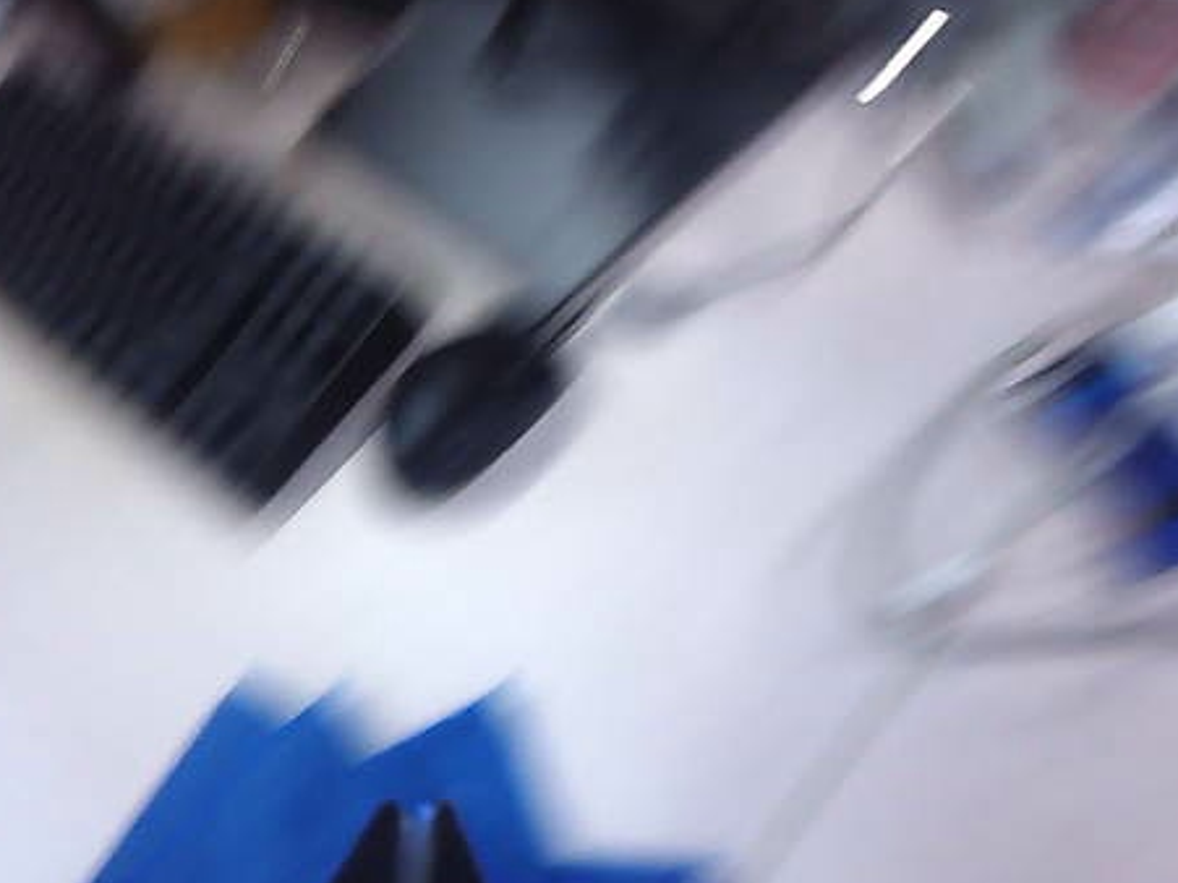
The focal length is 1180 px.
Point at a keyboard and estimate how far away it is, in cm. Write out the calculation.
Position in the image: (158, 283)
Endpoints: (77, 367), (231, 176)
Span in pixels = √((231 − 77)² + (367 − 176)²) = 245 px
Actual span ≈ 13.1 cm
Distance from the camera = focal length × actual span ÷ span in pixels = 1180 × 13.1 ÷ 245 = 63.1 cm
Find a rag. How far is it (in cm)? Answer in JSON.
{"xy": [223, 860], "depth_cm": 48.3}
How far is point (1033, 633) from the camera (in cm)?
44.9
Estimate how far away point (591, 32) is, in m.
0.67
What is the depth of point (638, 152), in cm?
61.6
